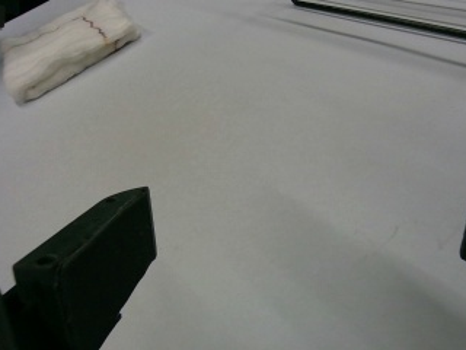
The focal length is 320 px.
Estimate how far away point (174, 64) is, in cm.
27.6
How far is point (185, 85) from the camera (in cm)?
25.1
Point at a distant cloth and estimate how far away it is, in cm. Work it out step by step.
Position in the image: (67, 44)
Opposite edges: (3, 76), (131, 20)
Size in the image = √((131 − 3)² + (76 − 20)²) = 140 px
Real size ≈ 13.5 cm
Distance from the camera = focal length × real size ÷ size in the image = 320 × 13.5 ÷ 140 = 30.9 cm
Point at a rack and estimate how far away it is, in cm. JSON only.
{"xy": [436, 25], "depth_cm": 22.0}
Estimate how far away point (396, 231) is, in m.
0.14
